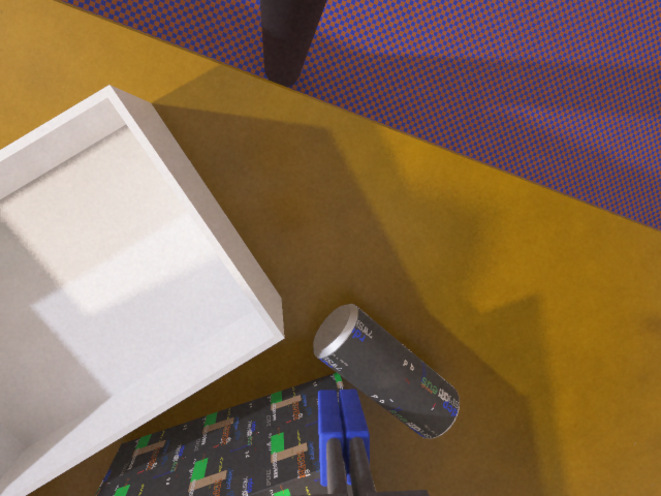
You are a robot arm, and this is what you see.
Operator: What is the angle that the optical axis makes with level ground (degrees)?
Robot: 74°
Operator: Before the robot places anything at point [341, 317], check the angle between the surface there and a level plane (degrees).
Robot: 90°
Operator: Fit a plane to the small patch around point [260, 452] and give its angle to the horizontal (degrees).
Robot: 90°
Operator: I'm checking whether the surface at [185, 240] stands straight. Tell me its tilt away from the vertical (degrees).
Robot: 90°
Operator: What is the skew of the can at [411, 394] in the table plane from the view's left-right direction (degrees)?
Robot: 42°
